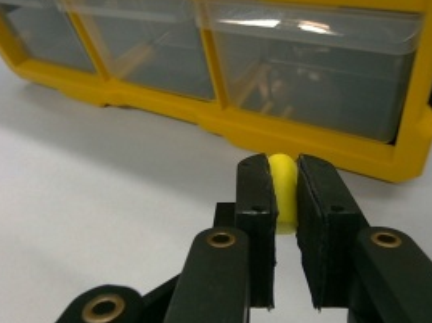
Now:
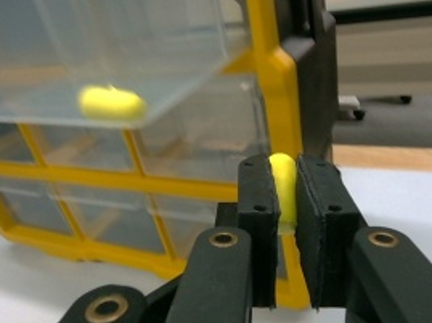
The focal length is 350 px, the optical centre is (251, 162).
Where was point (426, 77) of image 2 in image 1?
out of view
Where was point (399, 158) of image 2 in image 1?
out of view
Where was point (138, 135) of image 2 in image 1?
out of view
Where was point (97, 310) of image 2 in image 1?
on the gripper
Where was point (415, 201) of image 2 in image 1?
out of view
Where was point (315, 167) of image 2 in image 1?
on the gripper
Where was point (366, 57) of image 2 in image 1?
out of view
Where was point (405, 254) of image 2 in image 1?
on the gripper
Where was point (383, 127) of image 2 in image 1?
out of view
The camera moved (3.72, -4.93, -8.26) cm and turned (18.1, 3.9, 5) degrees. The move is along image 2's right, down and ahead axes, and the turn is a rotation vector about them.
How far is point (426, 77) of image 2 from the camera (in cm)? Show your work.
Same point in image 1: out of view, so can't triangulate
Estimated depth ≈ 132.1 cm
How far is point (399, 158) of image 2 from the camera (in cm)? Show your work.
Same point in image 1: out of view, so can't triangulate
Estimated depth ≈ 50.1 cm
